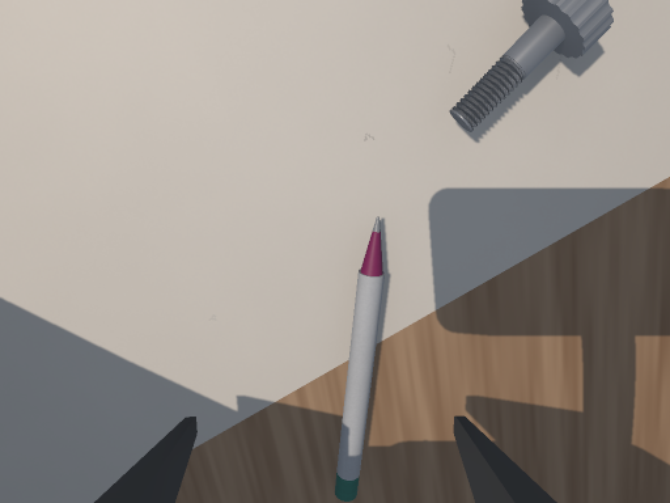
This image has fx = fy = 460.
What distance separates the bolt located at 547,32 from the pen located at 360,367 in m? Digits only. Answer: 0.099
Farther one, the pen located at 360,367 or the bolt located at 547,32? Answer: pen
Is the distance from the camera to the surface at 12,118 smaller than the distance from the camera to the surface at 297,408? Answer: yes
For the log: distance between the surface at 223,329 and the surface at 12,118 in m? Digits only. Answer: 0.081
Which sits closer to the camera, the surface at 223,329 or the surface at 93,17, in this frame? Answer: surface at 93,17
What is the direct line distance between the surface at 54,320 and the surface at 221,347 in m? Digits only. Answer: 0.051
